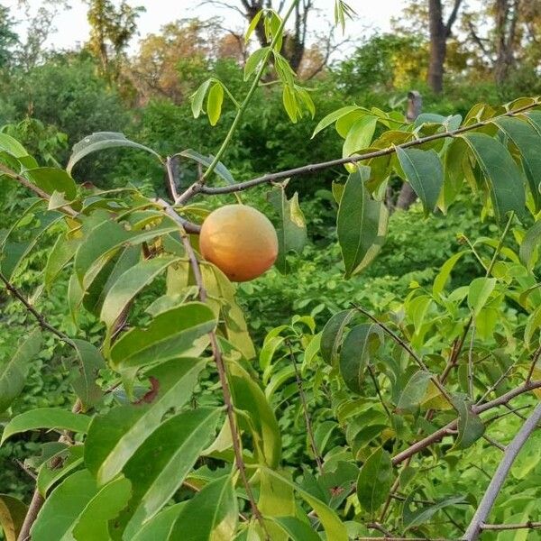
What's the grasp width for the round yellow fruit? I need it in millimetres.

36

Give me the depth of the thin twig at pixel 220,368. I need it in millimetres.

586

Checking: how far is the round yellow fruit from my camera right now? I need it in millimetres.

664

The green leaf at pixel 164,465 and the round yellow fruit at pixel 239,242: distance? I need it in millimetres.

144

